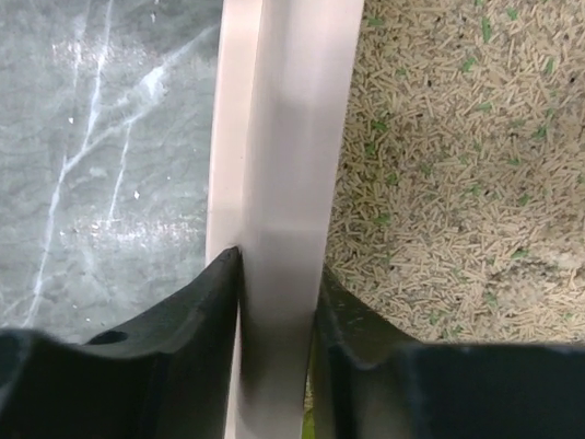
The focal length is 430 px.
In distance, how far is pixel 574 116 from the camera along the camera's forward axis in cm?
21.6

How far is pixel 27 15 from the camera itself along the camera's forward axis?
0.675 feet

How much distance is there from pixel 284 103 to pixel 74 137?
178 millimetres

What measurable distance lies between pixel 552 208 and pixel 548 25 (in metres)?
0.09

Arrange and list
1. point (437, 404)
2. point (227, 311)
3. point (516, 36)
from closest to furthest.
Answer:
point (437, 404) < point (227, 311) < point (516, 36)

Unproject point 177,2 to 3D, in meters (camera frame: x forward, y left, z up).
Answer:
(0.208, 0.057, 0.107)

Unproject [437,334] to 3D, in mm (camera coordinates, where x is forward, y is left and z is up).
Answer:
(251, -85, -67)

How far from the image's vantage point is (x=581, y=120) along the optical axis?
8.55 inches

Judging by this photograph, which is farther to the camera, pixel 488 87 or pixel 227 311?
pixel 488 87

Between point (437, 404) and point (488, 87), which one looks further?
point (488, 87)

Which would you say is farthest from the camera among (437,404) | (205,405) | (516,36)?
(516,36)

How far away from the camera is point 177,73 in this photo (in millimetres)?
217

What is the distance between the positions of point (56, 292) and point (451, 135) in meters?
0.23

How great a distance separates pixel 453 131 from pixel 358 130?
48 millimetres

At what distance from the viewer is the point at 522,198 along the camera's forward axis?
8.95 inches

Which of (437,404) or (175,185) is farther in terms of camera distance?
(175,185)

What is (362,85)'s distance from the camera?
0.672 feet

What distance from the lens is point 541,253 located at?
9.33 inches

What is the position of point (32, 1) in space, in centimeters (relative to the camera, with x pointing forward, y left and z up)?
(20.4, 12.7, 10.6)

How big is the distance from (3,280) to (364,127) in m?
0.22

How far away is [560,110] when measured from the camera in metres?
0.21

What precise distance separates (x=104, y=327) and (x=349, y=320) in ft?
0.68

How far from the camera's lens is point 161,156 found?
0.23 metres
